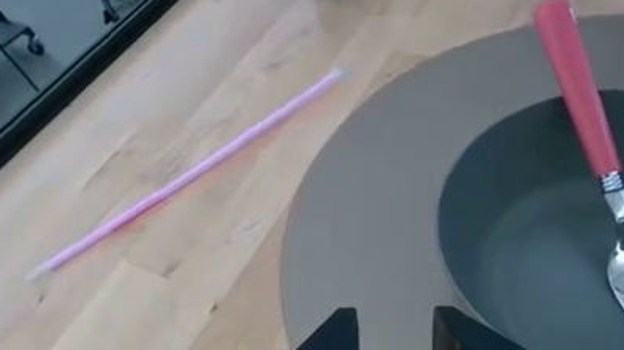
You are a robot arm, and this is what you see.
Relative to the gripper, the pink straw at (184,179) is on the left.
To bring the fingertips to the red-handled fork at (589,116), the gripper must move 11.0 centimeters right, 2.5 centimeters up and 16.0 centimeters forward.
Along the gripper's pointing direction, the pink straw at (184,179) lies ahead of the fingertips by 28.6 centimeters.
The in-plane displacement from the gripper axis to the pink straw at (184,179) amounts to 13.3 centimeters left and 3.8 centimeters down.
